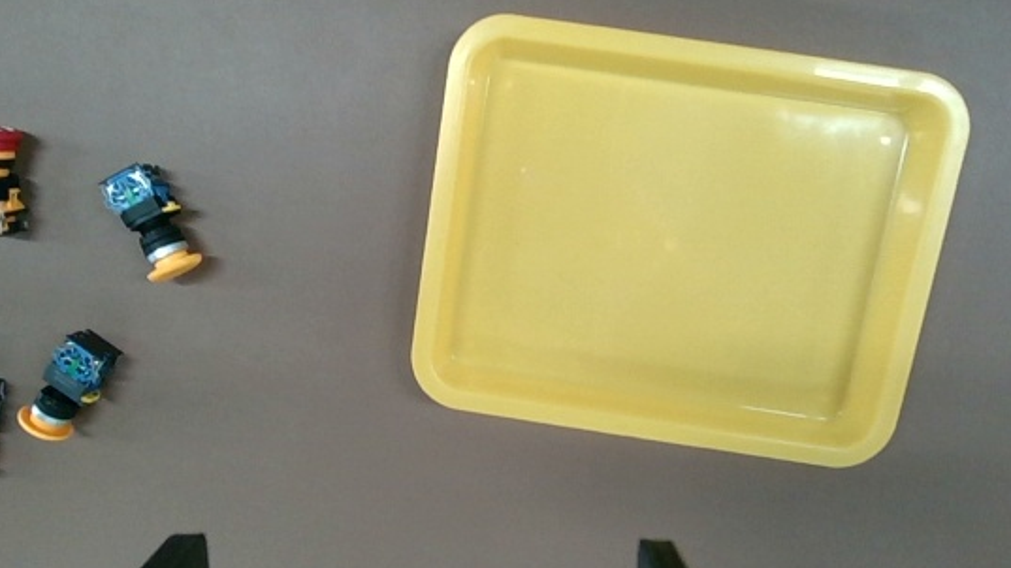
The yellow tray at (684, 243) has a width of three hundred thirty-one millimetres.
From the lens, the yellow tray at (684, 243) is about four hundred ninety-nine millimetres away.
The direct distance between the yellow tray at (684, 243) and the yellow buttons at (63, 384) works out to four hundred fifty-one millimetres.
